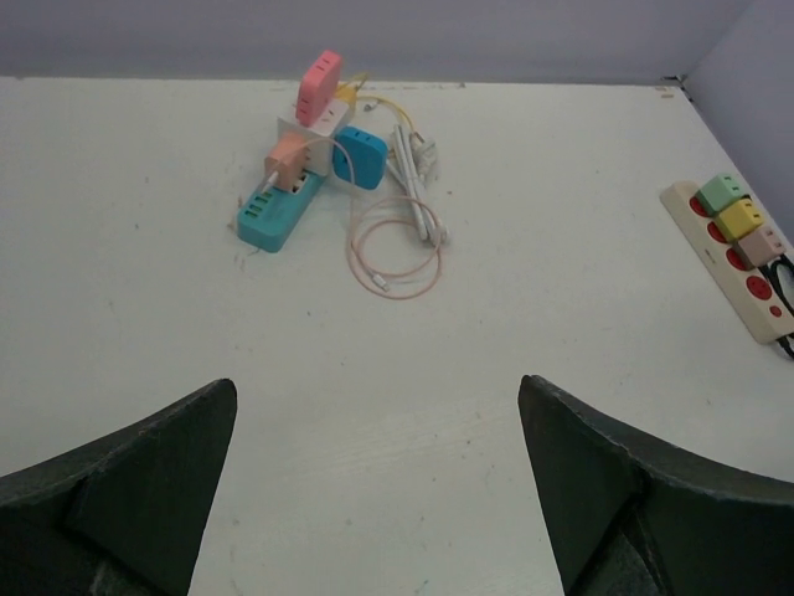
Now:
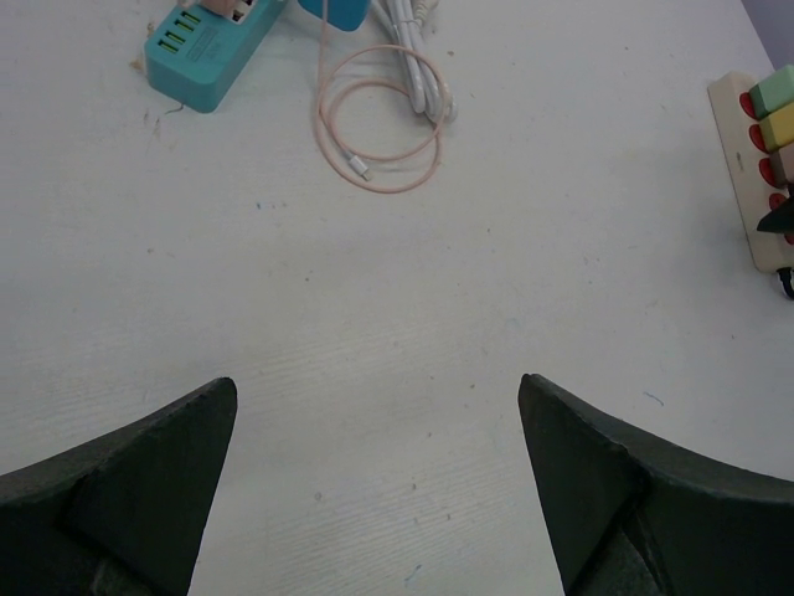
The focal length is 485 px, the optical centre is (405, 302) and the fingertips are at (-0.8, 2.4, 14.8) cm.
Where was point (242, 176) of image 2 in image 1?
[297, 294]
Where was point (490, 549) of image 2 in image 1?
[486, 572]
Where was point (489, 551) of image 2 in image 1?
[485, 575]
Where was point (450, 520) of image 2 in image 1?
[452, 547]
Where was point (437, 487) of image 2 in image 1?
[441, 519]
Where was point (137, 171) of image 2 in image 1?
[229, 295]
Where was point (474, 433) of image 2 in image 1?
[471, 479]
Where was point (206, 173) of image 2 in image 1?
[273, 293]
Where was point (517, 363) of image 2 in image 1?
[505, 424]
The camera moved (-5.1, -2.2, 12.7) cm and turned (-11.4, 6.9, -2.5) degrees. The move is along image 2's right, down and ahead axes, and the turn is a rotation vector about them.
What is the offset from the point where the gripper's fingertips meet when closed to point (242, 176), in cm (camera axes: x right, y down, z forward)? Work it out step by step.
Same point in image 1: (297, 294)
Lens distortion: small
Corrected for the turn = (297, 294) rotated by (11.4, -6.9, 2.5) degrees = (233, 187)
Disparity in y = 187 - 176 = 11 px
Pixels from centre = 187 - 302 = -115 px
Depth = (focal length * move down - pixels from centre * move ahead) / disparity = (485 * (-2.2) - (-115) * 12.7) / 11 = (-1067 - (-1460.5)) / 11 = 393.5 / 11 = 35.8 cm
Right of the camera = (x - centre x) * depth / focal length = (242 - 405) * 35.8 / 485 = -12.0 cm
Down from the camera = (y - centre y) * depth / focal length = (176 - 302) * 35.8 / 485 = -9.3 cm
Offset = (right, down, depth) - fingertips = (-12.0, -9.3, 35.8) - (-0.8, 2.4, 14.8) = (-11.2, -11.7, 21.0) cm
Between the fingers? no
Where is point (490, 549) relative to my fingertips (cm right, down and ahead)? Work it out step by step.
Same point in image 1: (486, 572)
Lens distortion: small
Corrected for the turn = (486, 572) rotated by (11.4, -6.9, 2.5) degrees = (414, 456)
Disparity in y = 456 - 549 = -93 px
Pixels from centre = 456 - 302 = 154 px
Depth = (focal length * move down - pixels from centre * move ahead) / disparity = (485 * (-2.2) - 154 * 12.7) / (-93) = (-1067 - 1955.8) / (-93) = -3022.8 / (-93) = 32.5 cm
Right of the camera ~ 5.8 cm
Down from the camera ~ 16.7 cm
Offset = (right, down, depth) - fingertips = (5.8, 16.7, 32.5) - (-0.8, 2.4, 14.8) = (6.6, 14.3, 17.7) cm
Between the fingers? no
